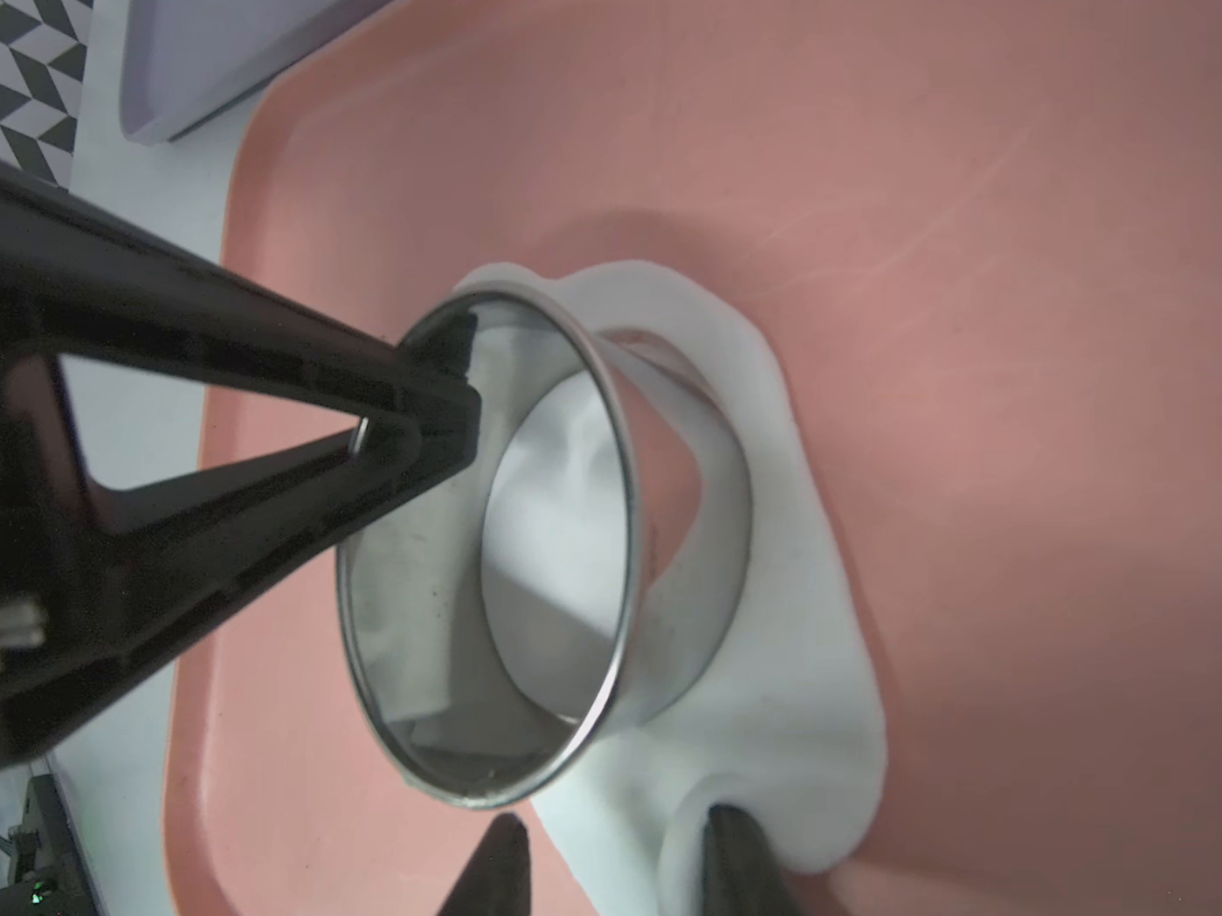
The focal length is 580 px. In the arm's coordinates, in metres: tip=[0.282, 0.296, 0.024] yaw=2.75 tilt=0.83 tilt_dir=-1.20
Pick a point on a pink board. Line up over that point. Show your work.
Pink board: at (1059, 402)
Spot straight below the gripper: (624, 812)
Gap right in the picture ~ 0.061 m
Gap up in the picture ~ 0.060 m
Picture right, in the arm's axes = (cos(yaw), sin(yaw)) = (cos(2.75), sin(2.75)) = (-0.924, 0.382)
Picture up, in the arm's axes = (-sin(yaw), cos(yaw)) = (-0.382, -0.924)
Move = gap right * picture right + gap up * picture up = 0.061 * (-0.924, 0.382) + 0.060 * (-0.382, -0.924) = (-0.079, -0.032) m
Goal = tip + move = (0.282, 0.296) + (-0.079, -0.032) = (0.203, 0.264) m
Length of the move = sqrt((-0.079)**2 + (-0.032)**2) = 0.085 m
Lined up to begin with (within 0.02 m)? 0.085 >= 0.02, so no
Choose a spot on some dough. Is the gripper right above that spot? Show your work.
Dough: at (814, 582)
Spot straight below the gripper: (624, 812)
Gap right in the picture ~ 0.031 m
Gap up in the picture ~ 0.038 m
Picture right, in the arm's axes = (cos(yaw), sin(yaw)) = (cos(2.75), sin(2.75)) = (-0.924, 0.382)
Picture up, in the arm's axes = (-sin(yaw), cos(yaw)) = (-0.382, -0.924)
Move = gap right * picture right + gap up * picture up = 0.031 * (-0.924, 0.382) + 0.038 * (-0.382, -0.924) = (-0.043, -0.023) m
Goal = tip + move = (0.282, 0.296) + (-0.043, -0.023) = (0.239, 0.273) m
Length of the move = sqrt((-0.043)**2 + (-0.023)**2) = 0.049 m
Lined up (within 0.02 m)? 0.049 >= 0.02, so no
